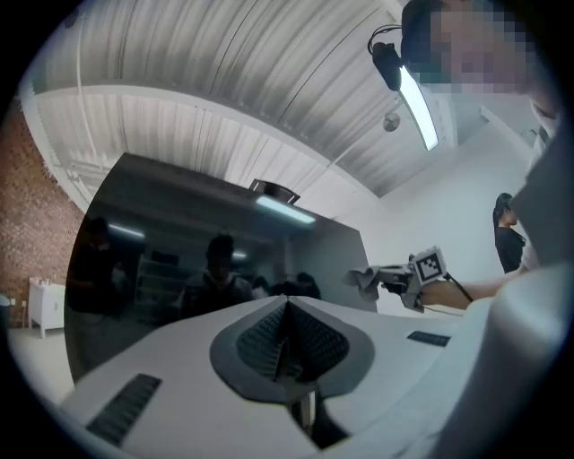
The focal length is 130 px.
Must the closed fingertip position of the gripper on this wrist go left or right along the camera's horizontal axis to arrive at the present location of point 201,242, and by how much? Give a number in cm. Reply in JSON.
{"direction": "left", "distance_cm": 23.3}

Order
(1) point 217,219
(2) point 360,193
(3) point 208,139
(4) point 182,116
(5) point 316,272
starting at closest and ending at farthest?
1. (1) point 217,219
2. (5) point 316,272
3. (4) point 182,116
4. (3) point 208,139
5. (2) point 360,193

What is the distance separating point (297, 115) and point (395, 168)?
2.004m

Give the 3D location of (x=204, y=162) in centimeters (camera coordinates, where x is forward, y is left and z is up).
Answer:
(167.2, 115.6, 92.1)

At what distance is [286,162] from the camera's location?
1.861 meters

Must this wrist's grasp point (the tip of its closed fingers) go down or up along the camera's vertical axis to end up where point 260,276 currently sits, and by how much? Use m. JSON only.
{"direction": "down", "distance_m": 0.097}

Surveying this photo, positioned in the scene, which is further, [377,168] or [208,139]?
[377,168]

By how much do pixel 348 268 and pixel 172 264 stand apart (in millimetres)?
745

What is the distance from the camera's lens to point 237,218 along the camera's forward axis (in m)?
0.420

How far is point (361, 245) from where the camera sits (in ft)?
2.893

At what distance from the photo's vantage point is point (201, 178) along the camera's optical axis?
1.287 feet

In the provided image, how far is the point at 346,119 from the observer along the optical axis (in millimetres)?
1282

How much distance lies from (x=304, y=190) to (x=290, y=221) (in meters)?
2.012

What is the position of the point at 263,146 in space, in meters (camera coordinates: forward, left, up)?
(1.593, 0.287, 1.041)

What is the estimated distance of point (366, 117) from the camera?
1.233m

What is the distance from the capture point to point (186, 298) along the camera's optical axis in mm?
255

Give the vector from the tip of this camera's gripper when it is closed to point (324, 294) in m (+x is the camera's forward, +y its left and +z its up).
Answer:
(0.390, -0.148, -0.221)

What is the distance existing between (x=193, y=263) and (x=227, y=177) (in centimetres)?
203.1

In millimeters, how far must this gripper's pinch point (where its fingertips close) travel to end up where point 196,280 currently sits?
298

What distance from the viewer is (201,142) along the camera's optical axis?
1390mm

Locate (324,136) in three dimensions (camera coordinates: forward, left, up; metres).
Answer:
(1.503, -0.494, 1.149)

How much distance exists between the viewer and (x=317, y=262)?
1.806 ft

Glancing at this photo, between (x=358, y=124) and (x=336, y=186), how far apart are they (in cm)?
119.7

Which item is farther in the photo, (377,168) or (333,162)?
(377,168)

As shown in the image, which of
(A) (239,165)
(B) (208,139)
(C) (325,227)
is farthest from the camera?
(A) (239,165)

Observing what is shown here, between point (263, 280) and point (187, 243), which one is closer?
point (187, 243)

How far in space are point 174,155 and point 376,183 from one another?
134.90 inches
